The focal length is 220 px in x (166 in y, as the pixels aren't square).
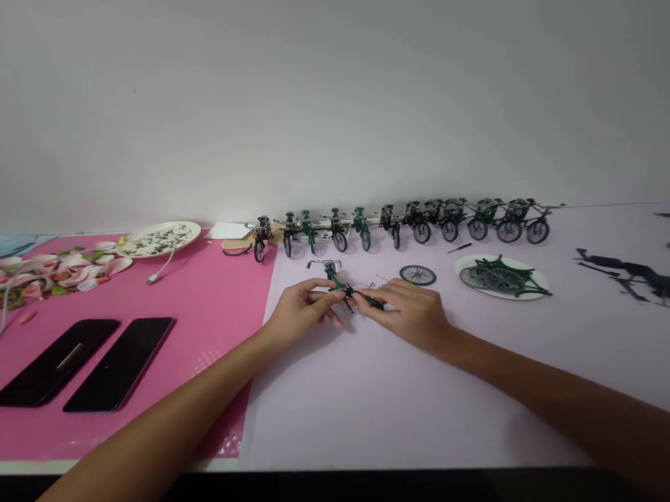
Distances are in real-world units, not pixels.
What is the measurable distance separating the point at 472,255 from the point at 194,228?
72.1 centimetres

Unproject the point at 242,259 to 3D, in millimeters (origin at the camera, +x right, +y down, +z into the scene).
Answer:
(-228, 27, 521)

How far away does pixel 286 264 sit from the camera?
50.2 centimetres

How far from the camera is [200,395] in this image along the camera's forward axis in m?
0.22

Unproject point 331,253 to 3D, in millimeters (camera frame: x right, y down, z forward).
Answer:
(-12, 8, 530)

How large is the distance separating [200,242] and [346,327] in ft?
1.64

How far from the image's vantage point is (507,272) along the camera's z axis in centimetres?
44.3

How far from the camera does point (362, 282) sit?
446mm

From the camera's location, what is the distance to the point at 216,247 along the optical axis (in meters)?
0.56

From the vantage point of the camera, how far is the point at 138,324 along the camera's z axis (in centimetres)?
49.7

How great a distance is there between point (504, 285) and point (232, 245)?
1.993 feet

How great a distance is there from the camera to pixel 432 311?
26.4 cm

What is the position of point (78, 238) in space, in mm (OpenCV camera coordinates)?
(-839, -55, 640)

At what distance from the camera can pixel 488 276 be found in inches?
17.32

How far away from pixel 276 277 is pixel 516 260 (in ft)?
1.68

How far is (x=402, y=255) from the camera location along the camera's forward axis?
526 millimetres

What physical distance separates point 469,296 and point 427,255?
0.15 meters

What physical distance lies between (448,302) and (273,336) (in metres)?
0.30
